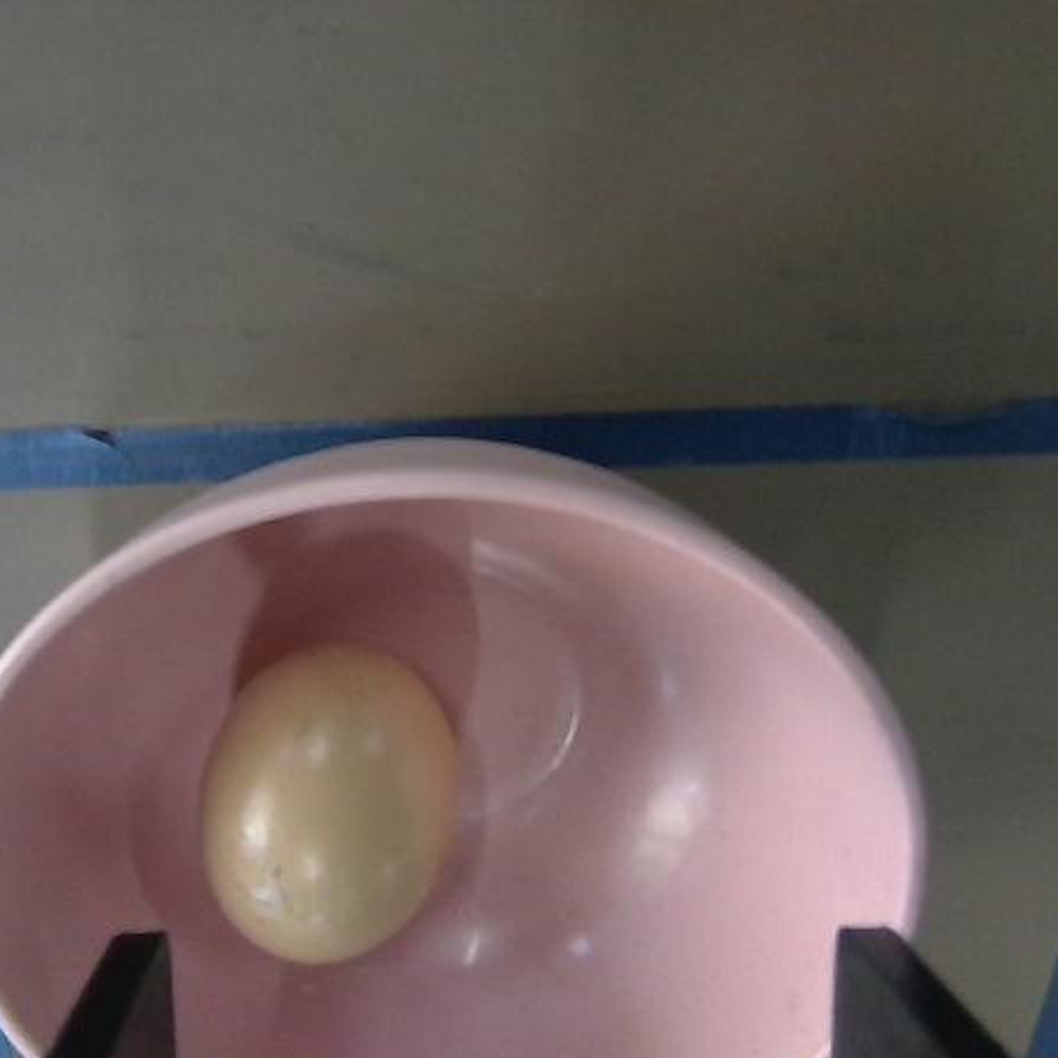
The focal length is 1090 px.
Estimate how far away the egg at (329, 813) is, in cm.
18.2
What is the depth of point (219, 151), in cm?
15.6
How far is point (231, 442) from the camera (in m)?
0.176
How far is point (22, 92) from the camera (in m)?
0.153
